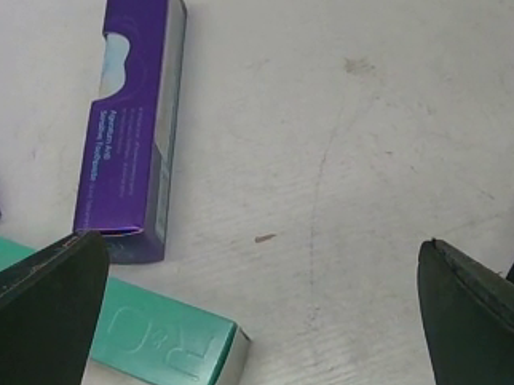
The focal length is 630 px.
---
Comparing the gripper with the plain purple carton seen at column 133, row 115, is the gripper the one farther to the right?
yes
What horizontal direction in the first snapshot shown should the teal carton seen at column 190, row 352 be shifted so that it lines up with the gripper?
right
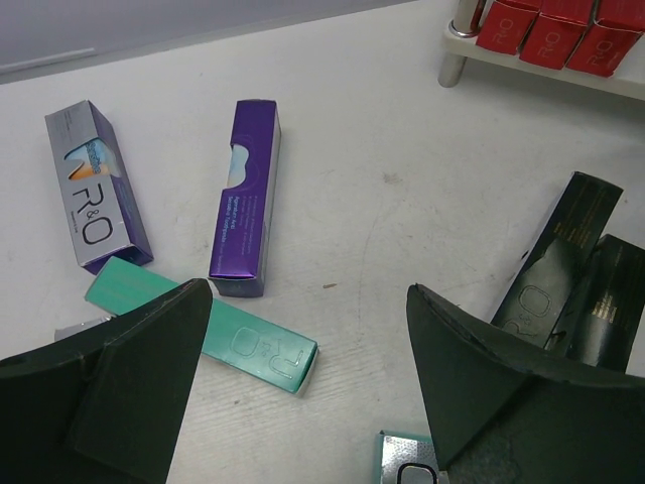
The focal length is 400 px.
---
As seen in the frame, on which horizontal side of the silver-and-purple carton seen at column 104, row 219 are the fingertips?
right
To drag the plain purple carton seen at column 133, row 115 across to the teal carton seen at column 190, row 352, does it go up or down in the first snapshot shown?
down
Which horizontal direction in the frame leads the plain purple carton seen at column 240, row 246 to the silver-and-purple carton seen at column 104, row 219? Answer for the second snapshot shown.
left
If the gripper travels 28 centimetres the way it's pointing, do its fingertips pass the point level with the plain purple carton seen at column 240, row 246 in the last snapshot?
yes
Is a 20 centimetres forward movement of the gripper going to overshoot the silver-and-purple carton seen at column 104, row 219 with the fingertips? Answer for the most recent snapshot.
yes
